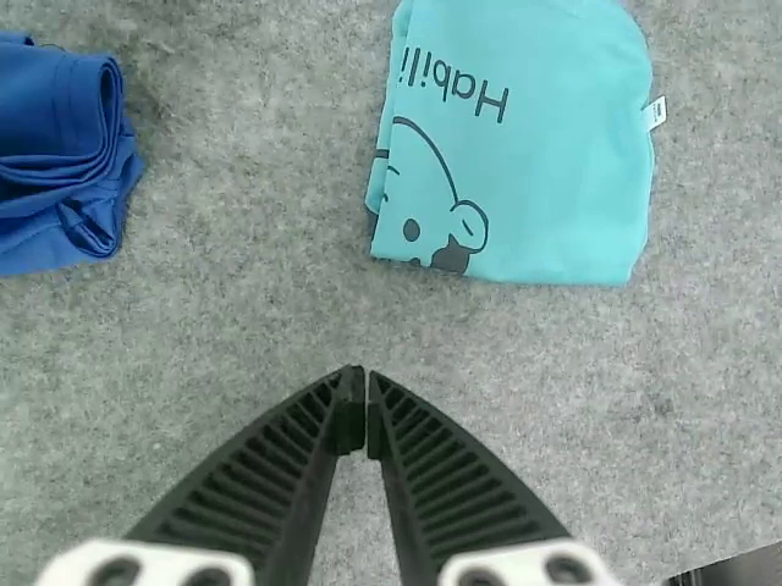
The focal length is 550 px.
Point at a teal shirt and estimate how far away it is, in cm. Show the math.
Location: (512, 147)
Edge pixels: (380, 123), (652, 150)
Apparent size = sqrt((652 - 380)^2 + (150 - 123)^2) = 273 px
Physical size ≈ 15.0 cm
Depth = focal length * physical size / apparent size = 550 * 15.0 / 273 = 30.2 cm
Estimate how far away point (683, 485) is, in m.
0.337
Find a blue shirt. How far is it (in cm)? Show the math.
Location: (54, 147)
Edge pixels: (71, 53), (71, 265)
Apparent size = 265 - 53 = 212 px
Physical size ≈ 8.8 cm
Depth = focal length * physical size / apparent size = 550 * 8.8 / 212 = 22.8 cm
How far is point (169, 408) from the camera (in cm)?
26.6
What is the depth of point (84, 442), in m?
0.256
